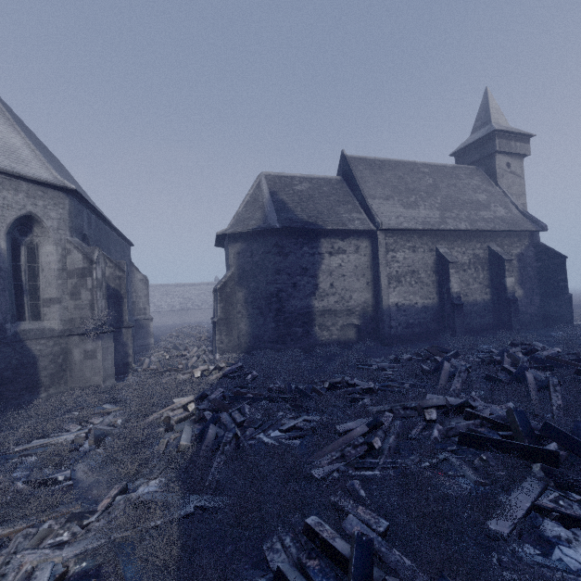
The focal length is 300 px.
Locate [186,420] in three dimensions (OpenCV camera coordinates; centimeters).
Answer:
(-258, 323, 737)

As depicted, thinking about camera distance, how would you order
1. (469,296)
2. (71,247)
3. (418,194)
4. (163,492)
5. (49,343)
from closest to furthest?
(163,492), (49,343), (71,247), (469,296), (418,194)

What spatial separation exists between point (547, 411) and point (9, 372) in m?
14.6

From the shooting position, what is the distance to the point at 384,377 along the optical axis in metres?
10.2

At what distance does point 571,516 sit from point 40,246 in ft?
47.9

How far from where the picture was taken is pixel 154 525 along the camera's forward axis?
3.65 metres

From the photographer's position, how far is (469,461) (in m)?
4.68

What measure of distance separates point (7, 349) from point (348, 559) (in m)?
11.1

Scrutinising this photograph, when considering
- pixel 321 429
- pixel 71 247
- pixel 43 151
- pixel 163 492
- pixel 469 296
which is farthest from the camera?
pixel 469 296

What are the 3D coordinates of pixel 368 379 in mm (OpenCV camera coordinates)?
(2616, 2982, 9943)

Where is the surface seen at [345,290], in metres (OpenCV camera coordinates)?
(3.25, 0.00, 17.58)

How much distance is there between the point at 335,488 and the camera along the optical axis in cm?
415

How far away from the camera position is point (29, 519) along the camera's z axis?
3.97 metres

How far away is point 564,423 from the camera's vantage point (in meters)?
5.79

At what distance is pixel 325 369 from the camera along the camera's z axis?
1250 cm

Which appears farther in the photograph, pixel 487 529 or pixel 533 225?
pixel 533 225

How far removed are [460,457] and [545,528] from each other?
1.55 meters

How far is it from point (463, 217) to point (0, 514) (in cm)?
2379

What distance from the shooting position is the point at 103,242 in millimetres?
14769

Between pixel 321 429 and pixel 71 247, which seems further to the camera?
pixel 71 247

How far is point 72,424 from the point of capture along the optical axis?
7.51 meters

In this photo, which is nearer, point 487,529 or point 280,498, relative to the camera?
point 487,529

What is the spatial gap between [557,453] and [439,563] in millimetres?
2741
